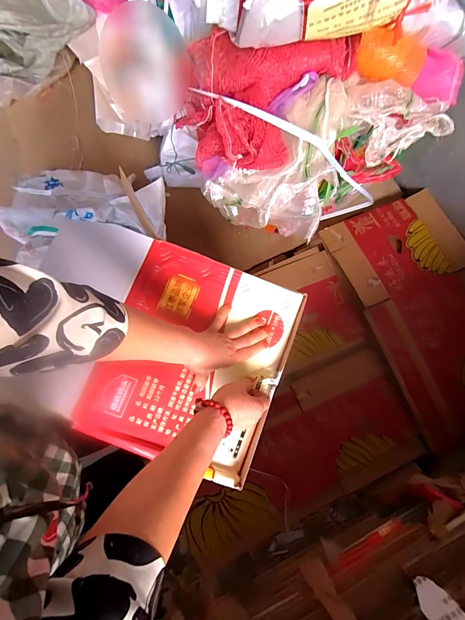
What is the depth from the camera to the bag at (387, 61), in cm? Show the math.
Edge pixels: (355, 57), (426, 57)
Physical size parallel to the image plane ≈ 12.6 cm
Size in pixels = 426 - 355 = 71 px
Focal length ≈ 310 px
Depth = focal length · physical size / size in pixels = 310 · 12.6 / 71 = 55.0 cm
